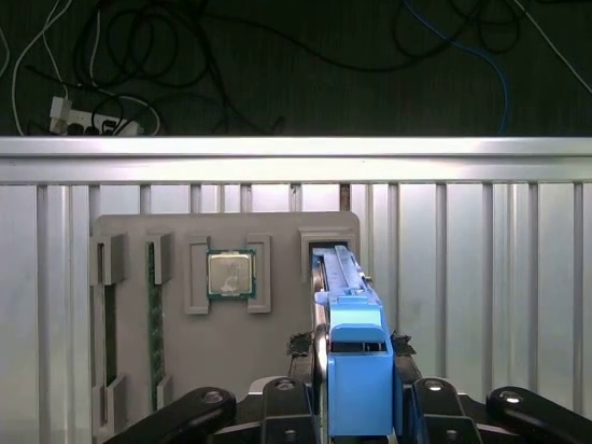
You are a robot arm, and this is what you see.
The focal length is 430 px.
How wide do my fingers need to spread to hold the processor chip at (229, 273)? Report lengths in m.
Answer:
0.035 m
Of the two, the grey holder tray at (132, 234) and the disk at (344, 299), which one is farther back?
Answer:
The grey holder tray
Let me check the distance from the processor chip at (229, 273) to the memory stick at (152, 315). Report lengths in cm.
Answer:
6.2 cm
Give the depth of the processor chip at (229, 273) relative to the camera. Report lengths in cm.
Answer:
31.8 cm
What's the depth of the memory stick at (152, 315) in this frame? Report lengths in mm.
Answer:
307 mm
